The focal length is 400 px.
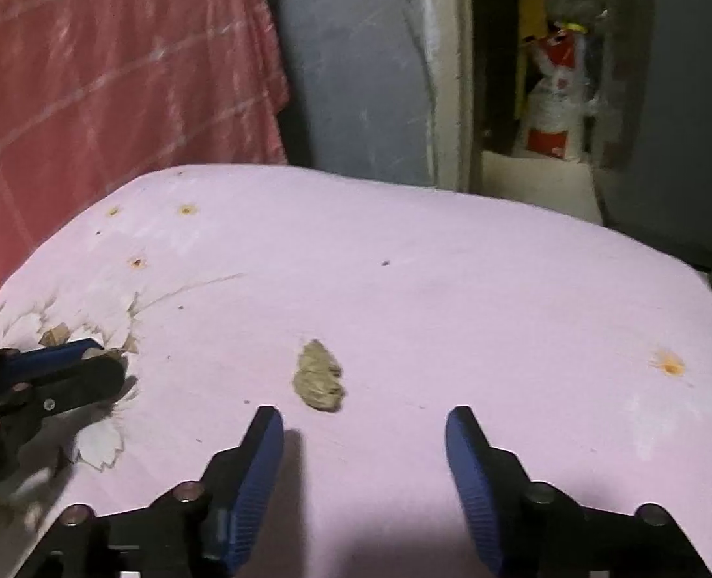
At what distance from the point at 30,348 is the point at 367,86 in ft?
1.784

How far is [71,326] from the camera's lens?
0.597 ft

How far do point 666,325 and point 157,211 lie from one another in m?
0.297

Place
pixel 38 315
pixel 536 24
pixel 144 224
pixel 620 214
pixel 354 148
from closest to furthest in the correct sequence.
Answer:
pixel 38 315, pixel 144 224, pixel 354 148, pixel 620 214, pixel 536 24

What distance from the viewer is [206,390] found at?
0.481 ft

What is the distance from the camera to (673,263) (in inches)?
6.52

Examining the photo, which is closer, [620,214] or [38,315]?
[38,315]

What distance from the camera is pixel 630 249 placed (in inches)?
6.82

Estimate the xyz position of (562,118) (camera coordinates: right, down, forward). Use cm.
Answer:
(71.3, -60.6, 117.2)

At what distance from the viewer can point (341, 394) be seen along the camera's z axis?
5.40 inches

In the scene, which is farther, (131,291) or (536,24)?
(536,24)

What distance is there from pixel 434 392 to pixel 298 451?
0.050 meters

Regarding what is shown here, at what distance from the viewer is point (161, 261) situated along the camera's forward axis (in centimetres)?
21.3

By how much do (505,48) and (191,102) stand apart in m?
1.104

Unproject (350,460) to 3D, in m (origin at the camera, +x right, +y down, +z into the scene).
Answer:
(-0.002, 0.054, 0.119)

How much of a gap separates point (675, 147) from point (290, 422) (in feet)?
3.152

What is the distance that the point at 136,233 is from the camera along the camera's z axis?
0.764 ft

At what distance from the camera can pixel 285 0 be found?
0.483 meters

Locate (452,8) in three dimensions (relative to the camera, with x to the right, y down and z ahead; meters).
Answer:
(0.125, -0.373, 0.422)

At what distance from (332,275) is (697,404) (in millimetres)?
167

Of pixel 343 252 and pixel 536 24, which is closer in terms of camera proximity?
pixel 343 252

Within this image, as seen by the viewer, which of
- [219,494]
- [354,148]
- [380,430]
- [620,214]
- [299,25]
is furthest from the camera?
[620,214]

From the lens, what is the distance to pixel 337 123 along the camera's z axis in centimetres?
61.1
